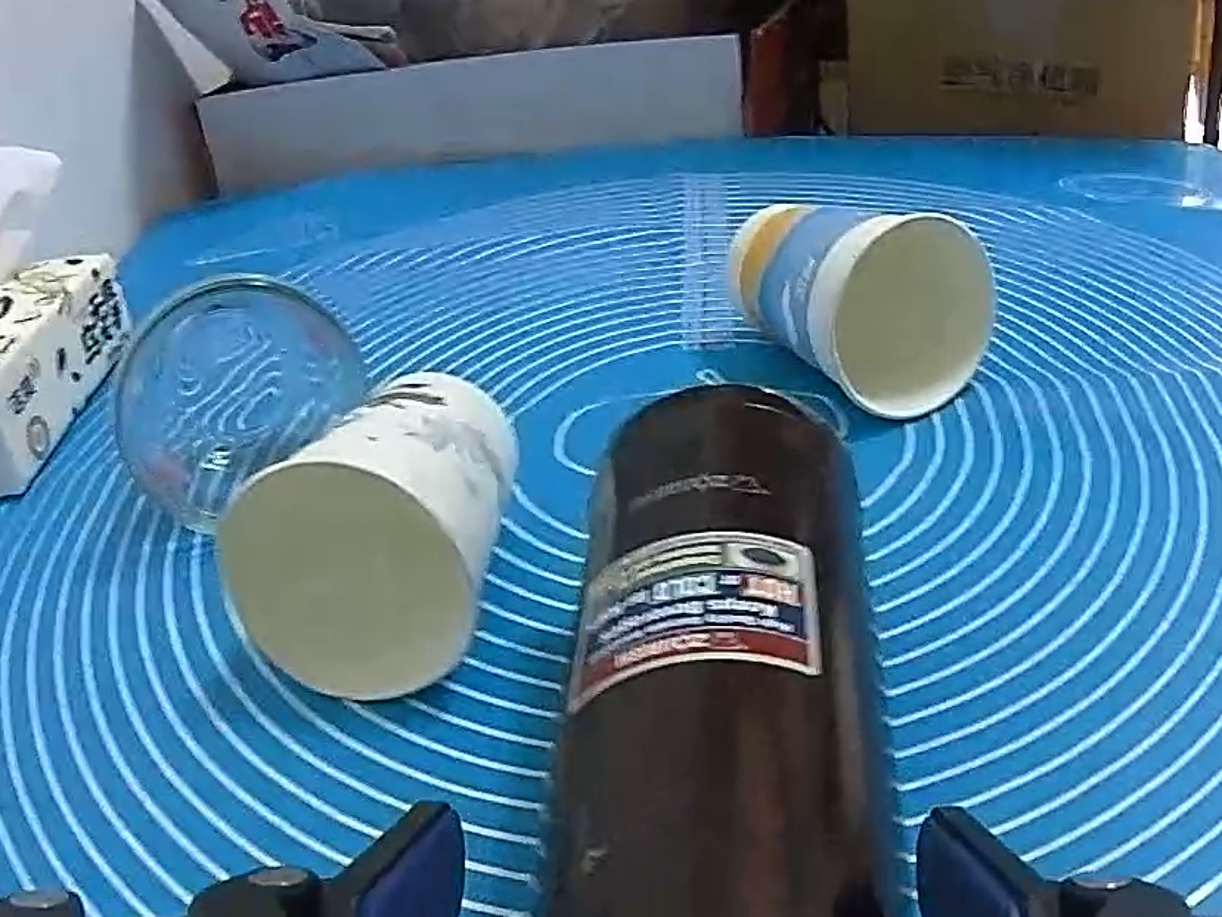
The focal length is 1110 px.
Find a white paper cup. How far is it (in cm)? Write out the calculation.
Position in the image: (351, 554)
Opposite edges: (314, 440), (465, 651)
Span in pixels = sqrt((465 - 314)**2 + (651 - 440)**2) = 259 px
Physical span ~ 6.2 cm
Distance from the camera = focal length * physical span / span in pixels = 1110 * 6.2 / 259 = 26.6 cm
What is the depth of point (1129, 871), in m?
0.22
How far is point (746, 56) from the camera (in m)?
0.61
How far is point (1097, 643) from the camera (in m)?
0.28
